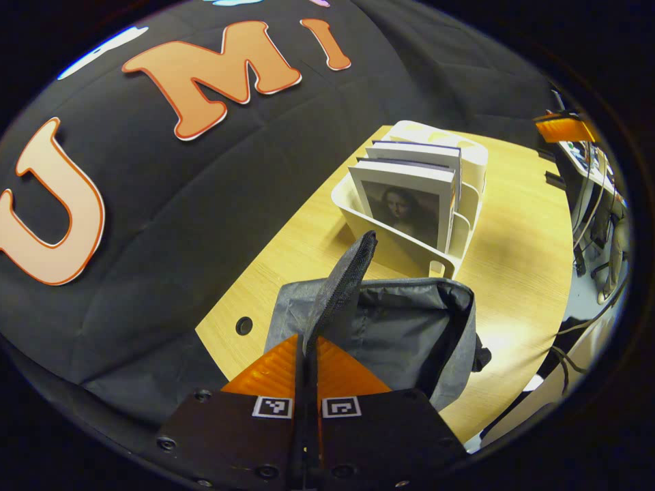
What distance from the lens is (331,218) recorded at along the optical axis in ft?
1.985

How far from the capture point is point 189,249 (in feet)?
1.339

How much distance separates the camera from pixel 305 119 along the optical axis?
1.652 ft

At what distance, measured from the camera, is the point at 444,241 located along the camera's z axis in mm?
326

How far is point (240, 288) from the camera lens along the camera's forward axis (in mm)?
557

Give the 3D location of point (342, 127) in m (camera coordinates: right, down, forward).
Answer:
(0.063, -0.445, 0.632)

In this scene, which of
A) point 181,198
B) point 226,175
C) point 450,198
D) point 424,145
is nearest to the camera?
point 450,198

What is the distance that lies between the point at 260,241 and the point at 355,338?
0.387 m

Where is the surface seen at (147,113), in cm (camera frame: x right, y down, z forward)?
(-30.2, -27.1, 21.1)

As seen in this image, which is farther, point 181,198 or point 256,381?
point 181,198

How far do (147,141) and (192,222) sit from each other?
218mm

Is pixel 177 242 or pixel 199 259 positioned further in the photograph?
pixel 199 259

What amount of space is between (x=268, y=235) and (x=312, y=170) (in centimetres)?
26.2

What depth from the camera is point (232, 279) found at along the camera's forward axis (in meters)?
0.559

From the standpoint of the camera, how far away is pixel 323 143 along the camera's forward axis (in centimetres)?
60.1

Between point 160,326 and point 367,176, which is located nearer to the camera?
point 367,176

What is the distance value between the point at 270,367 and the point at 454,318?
35.2 centimetres

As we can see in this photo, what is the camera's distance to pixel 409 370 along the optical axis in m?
0.298

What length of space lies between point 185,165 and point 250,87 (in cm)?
24.8

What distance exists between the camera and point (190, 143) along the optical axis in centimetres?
30.9

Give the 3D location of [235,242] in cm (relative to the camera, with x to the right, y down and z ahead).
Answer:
(-23.1, -0.9, 51.6)

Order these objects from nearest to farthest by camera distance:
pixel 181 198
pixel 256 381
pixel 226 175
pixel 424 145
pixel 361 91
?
pixel 256 381, pixel 424 145, pixel 181 198, pixel 226 175, pixel 361 91

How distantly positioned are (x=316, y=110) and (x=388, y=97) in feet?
1.613
